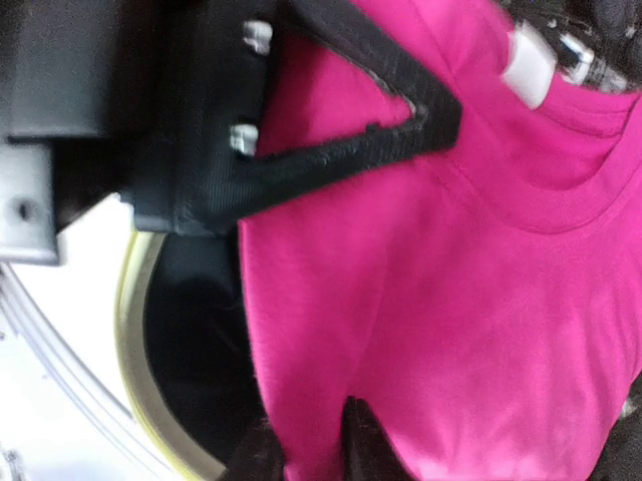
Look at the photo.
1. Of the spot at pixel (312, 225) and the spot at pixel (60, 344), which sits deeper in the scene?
the spot at pixel (60, 344)
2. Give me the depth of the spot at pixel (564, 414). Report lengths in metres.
~0.113 meters
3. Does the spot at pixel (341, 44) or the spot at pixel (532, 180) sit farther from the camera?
the spot at pixel (532, 180)
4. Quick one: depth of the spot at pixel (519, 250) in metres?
~0.114 meters
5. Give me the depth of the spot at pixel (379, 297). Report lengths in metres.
~0.098 meters
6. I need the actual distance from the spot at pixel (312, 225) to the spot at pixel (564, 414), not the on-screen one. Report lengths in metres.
~0.142 meters
